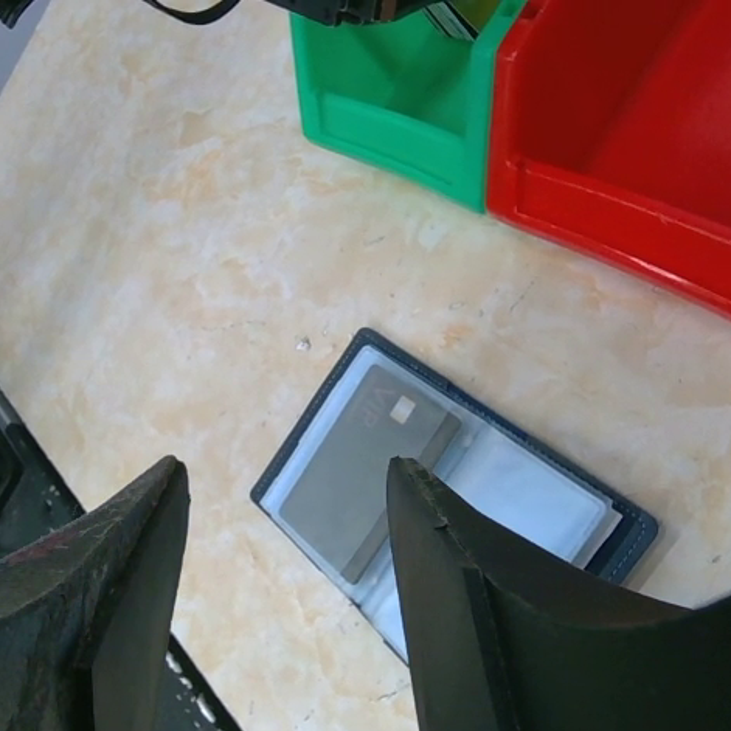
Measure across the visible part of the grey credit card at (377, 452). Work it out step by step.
Actual span ≈ 8.6 cm
Edge pixels: (313, 549), (420, 390)
Span in pixels = √((420 - 313)² + (549 - 390)²) = 192 px
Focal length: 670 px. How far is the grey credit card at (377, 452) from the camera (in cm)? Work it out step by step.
Distance from the camera = focal length · actual span / span in pixels = 670 · 8.6 / 192 = 30.0 cm
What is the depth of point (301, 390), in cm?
34.6
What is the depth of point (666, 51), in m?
0.27
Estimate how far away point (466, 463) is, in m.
0.27
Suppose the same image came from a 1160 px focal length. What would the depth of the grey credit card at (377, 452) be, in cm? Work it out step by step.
Distance from the camera = focal length · actual span / span in pixels = 1160 · 8.6 / 192 = 52.0 cm
